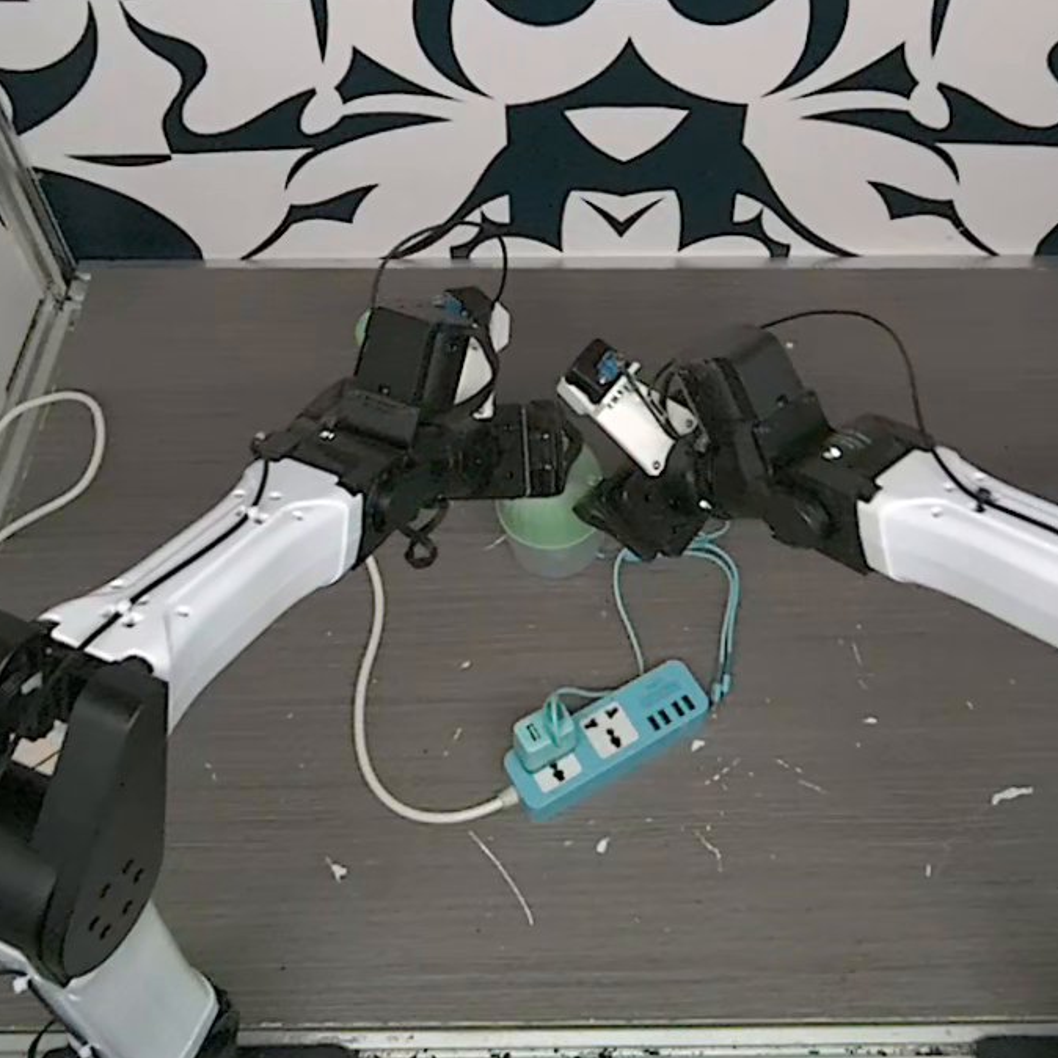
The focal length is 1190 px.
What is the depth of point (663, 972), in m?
0.814
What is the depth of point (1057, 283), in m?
1.246
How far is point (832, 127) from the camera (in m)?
1.147
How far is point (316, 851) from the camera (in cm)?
86.0
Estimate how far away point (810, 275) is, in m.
1.248
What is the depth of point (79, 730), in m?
0.452
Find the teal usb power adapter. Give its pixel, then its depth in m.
(540, 738), 0.829 m
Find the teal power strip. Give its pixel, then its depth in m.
(649, 718), 0.887 m
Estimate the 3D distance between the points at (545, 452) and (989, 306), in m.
0.652
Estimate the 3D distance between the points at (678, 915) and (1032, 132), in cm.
80.2
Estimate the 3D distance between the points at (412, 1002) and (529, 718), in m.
0.200
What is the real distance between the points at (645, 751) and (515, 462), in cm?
25.1
